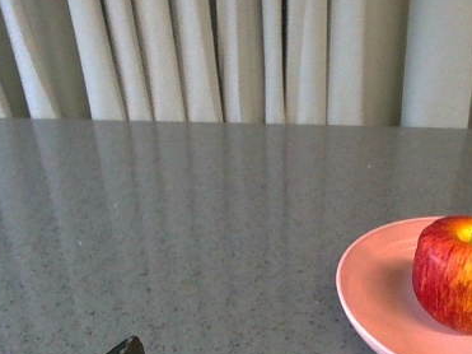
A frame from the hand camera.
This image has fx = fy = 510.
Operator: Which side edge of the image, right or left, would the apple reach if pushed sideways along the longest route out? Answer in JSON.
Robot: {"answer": "left"}
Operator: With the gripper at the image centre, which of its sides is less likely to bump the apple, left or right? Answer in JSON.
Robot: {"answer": "left"}
